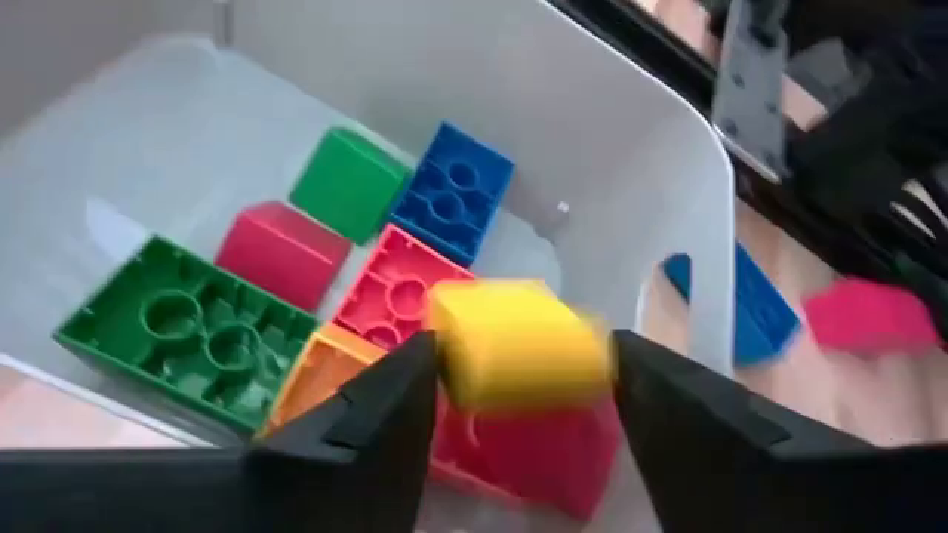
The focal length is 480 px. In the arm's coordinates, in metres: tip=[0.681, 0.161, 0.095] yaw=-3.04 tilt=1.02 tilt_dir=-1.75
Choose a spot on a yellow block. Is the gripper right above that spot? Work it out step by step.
Yellow block: at (528, 354)
Going straight down, the gripper lands at: (522, 354)
Error right in the image ≈ -0.006 m
Error up in the image ≈ -0.006 m
Image right, in the arm's axes = (cos(yaw), sin(yaw)) = (cos(-3.04), sin(-3.04)) = (-0.995, -0.101)
Image up, in the arm's axes = (-sin(yaw), cos(yaw)) = (0.101, -0.995)
Move = error right × image right + error up × image up = -0.006 × (-0.995, -0.101) + (-0.006) × (0.101, -0.995) = (0.005, 0.007) m
New position = tip + move = (0.681, 0.161) + (0.005, 0.007) = (0.686, 0.168) m
Distance to move = √(0.005² + 0.007²) = 0.009 m
Lined up (within 0.02 m)? 0.009 < 0.02, so yes
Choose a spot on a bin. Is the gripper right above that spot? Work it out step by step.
Bin: at (175, 96)
Going straight down, the gripper lands at: (522, 354)
Error right in the image ≈ -0.104 m
Error up in the image ≈ 0.092 m
Image right, in the arm's axes = (cos(yaw), sin(yaw)) = (cos(-3.04), sin(-3.04)) = (-0.995, -0.101)
Image up, in the arm's axes = (-sin(yaw), cos(yaw)) = (0.101, -0.995)
Move = error right × image right + error up × image up = -0.104 × (-0.995, -0.101) + 0.092 × (0.101, -0.995) = (0.113, -0.081) m
New position = tip + move = (0.681, 0.161) + (0.113, -0.081) = (0.794, 0.080) m
Distance to move = √(0.113² + (-0.081)²) = 0.139 m
Lined up (within 0.02 m)? 0.139 ≥ 0.02, so no
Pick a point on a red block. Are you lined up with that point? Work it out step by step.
Red block: at (285, 252)
Going straight down, the gripper lands at: (522, 354)
Error right in the image ≈ -0.057 m
Error up in the image ≈ 0.037 m
Image right, in the arm's axes = (cos(yaw), sin(yaw)) = (cos(-3.04), sin(-3.04)) = (-0.995, -0.101)
Image up, in the arm's axes = (-sin(yaw), cos(yaw)) = (0.101, -0.995)
Move = error right × image right + error up × image up = -0.057 × (-0.995, -0.101) + 0.037 × (0.101, -0.995) = (0.060, -0.031) m
New position = tip + move = (0.681, 0.161) + (0.060, -0.031) = (0.741, 0.130) m
Distance to move = √(0.060² + (-0.031)²) = 0.068 m
Lined up (within 0.02 m)? 0.068 ≥ 0.02, so no
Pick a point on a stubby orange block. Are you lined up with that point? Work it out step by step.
Stubby orange block: at (336, 356)
Going straight down, the gripper lands at: (522, 354)
Error right in the image ≈ -0.038 m
Error up in the image ≈ 0.003 m
Image right, in the arm's axes = (cos(yaw), sin(yaw)) = (cos(-3.04), sin(-3.04)) = (-0.995, -0.101)
Image up, in the arm's axes = (-sin(yaw), cos(yaw)) = (0.101, -0.995)
Move = error right × image right + error up × image up = -0.038 × (-0.995, -0.101) + 0.003 × (0.101, -0.995) = (0.038, 0.001) m
New position = tip + move = (0.681, 0.161) + (0.038, 0.001) = (0.719, 0.162) m
Distance to move = √(0.038² + 0.001²) = 0.038 m
Lined up (within 0.02 m)? 0.038 ≥ 0.02, so no
